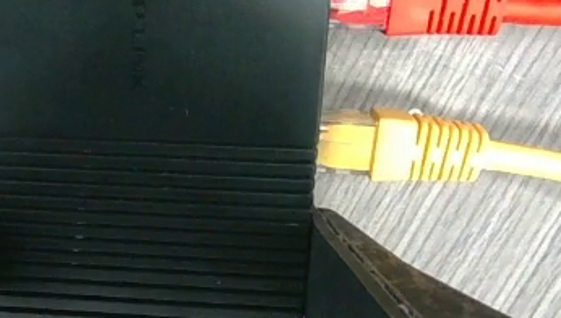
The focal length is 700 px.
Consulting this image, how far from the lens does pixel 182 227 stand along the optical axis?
0.13 metres

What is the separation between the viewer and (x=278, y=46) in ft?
0.41

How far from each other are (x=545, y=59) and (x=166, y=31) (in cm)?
9.2

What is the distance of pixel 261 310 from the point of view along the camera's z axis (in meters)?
0.14

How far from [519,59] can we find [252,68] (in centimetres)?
7.3

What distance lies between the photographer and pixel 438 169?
152mm

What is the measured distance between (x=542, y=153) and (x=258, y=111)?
0.228 ft

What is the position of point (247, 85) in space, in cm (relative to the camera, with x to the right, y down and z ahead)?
(-0.6, -1.3, 12.5)

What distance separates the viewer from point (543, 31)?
167mm

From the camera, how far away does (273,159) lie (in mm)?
130

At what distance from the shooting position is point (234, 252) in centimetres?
13.5

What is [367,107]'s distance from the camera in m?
0.17

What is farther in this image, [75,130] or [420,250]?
[420,250]

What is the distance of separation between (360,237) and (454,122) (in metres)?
0.04

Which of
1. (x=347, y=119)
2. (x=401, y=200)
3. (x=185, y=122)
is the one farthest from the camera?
(x=401, y=200)

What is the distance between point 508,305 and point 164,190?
9.8 cm

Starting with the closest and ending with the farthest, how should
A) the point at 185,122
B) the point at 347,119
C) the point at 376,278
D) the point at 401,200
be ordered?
1. the point at 376,278
2. the point at 185,122
3. the point at 347,119
4. the point at 401,200

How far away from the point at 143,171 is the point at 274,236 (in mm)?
28

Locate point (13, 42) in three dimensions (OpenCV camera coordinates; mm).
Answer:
(-48, -21, 119)

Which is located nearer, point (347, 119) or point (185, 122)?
point (185, 122)

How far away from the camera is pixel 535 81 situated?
17.0cm

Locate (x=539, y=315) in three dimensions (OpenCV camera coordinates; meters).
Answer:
(0.062, 0.038, 0.186)

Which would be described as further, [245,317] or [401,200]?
[401,200]
